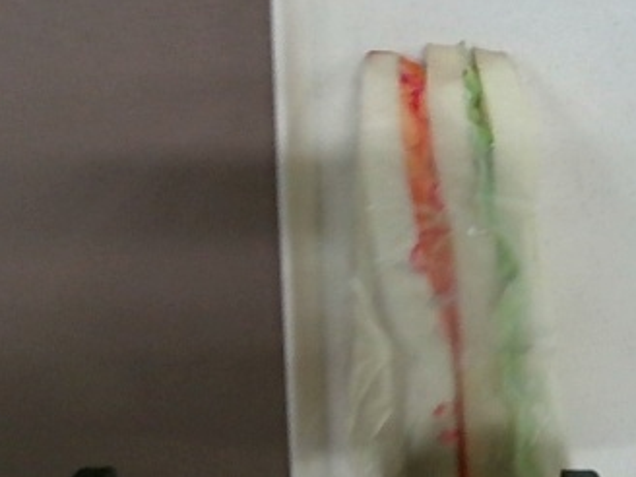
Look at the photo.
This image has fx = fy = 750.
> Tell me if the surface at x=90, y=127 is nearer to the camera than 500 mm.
Yes
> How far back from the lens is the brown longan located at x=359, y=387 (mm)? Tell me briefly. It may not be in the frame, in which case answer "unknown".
unknown
